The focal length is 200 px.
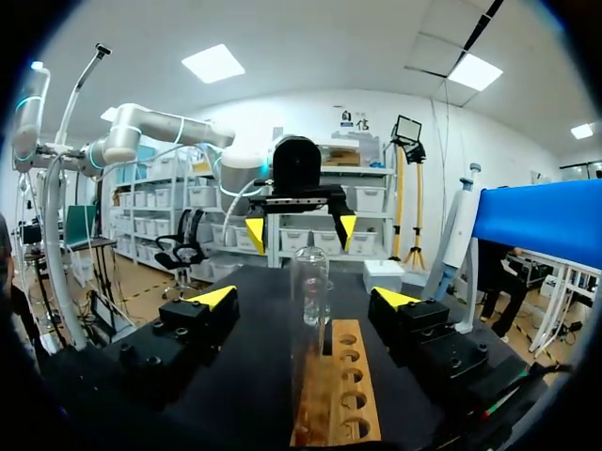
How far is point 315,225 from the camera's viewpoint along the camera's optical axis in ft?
7.383

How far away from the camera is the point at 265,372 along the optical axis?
21.6 cm

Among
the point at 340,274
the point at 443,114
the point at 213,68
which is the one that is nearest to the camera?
the point at 340,274

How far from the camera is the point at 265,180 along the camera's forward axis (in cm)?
33.3

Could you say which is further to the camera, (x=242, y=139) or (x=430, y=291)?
(x=242, y=139)

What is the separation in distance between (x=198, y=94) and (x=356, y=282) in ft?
10.341

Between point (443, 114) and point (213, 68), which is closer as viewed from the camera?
point (213, 68)

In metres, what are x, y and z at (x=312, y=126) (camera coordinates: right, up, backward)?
(0.098, 1.179, -2.318)

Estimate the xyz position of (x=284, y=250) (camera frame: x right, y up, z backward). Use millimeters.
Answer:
(-200, -303, -1927)

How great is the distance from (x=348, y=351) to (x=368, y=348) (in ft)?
0.459

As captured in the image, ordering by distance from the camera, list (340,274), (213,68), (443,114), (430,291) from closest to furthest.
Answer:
(430,291)
(340,274)
(213,68)
(443,114)

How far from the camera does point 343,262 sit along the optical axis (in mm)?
2101

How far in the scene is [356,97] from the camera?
86.85 inches

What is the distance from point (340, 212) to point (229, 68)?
2463 millimetres

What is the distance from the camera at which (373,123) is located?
2.192 meters

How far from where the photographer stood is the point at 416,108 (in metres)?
2.078

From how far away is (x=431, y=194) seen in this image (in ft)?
6.882

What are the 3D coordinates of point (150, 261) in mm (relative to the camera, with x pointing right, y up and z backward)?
(-2340, -642, -2299)

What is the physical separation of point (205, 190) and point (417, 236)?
7.461 ft

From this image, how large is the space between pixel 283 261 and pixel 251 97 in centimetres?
234.2

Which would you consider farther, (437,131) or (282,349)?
(437,131)

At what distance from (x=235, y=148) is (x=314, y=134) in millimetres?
2136

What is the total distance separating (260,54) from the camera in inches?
61.64
